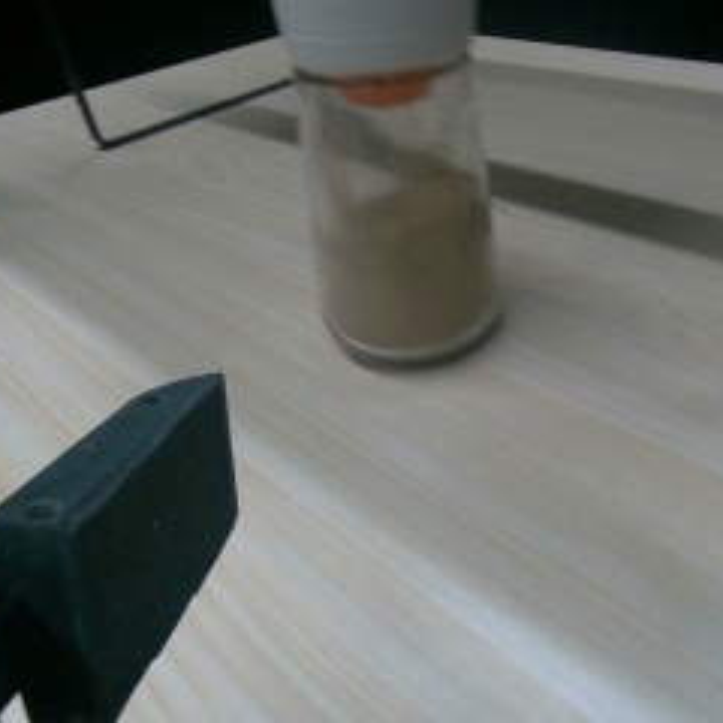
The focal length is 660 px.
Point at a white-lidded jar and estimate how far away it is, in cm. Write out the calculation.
Position in the image: (396, 164)
Edges: (308, 185), (482, 171)
Span in the image = sqrt((482 - 308)^2 + (185 - 171)^2) = 175 px
Actual span ≈ 5.9 cm
Depth = focal length * actual span / span in the image = 660 * 5.9 / 175 = 22.3 cm
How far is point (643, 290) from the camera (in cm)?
27.7
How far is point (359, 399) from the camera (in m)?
0.23
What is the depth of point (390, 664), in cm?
15.4
